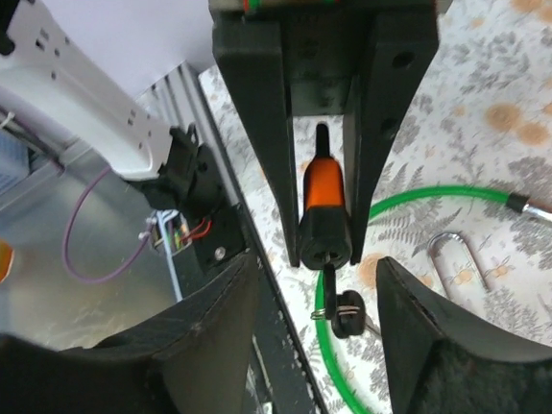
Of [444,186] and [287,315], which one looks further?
[287,315]

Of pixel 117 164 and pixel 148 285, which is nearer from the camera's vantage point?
pixel 117 164

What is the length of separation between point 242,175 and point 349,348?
0.29 meters

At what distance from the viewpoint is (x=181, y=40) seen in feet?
2.44

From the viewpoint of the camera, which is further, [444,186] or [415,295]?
[444,186]

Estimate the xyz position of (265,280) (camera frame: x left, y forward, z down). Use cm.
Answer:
(1.2, 52.3, 9.1)

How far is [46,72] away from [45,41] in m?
0.02

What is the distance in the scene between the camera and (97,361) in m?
0.04

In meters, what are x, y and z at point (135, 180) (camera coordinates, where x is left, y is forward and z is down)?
(0.155, 0.484, -0.030)

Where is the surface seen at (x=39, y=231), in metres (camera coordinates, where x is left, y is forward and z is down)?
(0.405, 0.758, 0.042)

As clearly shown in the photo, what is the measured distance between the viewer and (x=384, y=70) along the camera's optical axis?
0.14 m

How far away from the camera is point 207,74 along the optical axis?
0.73 meters

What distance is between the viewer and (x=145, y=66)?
760 mm

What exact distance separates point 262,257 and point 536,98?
38.4cm

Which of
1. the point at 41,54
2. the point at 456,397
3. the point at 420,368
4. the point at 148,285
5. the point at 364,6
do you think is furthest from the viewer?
the point at 148,285

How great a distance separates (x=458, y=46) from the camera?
533 mm

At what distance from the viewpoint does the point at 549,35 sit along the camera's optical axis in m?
0.48

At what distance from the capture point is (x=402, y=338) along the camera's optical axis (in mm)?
96

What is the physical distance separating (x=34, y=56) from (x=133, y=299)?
14.46 inches

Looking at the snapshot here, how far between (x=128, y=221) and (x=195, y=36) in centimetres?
33.9

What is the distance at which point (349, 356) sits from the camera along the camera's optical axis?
440 mm

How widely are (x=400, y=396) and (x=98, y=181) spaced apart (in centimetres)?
72.7

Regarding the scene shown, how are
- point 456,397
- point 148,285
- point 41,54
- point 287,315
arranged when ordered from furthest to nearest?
point 148,285 > point 287,315 > point 41,54 > point 456,397
